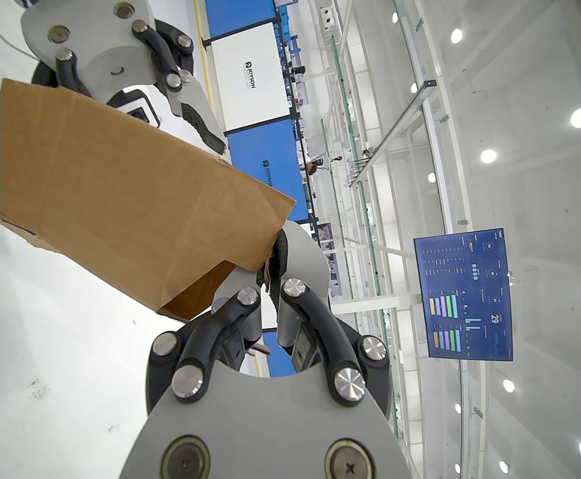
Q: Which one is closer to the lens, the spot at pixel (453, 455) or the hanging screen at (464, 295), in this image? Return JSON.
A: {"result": "hanging screen at (464, 295)"}
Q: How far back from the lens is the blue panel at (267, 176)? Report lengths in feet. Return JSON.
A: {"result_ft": 10.1}
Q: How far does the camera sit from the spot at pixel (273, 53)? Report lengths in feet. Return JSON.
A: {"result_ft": 9.2}
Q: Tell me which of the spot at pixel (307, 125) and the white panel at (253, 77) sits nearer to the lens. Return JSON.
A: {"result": "white panel at (253, 77)"}
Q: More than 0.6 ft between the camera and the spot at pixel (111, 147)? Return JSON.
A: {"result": false}
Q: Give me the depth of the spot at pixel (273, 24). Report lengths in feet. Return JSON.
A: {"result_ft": 9.0}
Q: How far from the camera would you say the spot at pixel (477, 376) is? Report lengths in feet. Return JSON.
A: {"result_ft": 11.6}
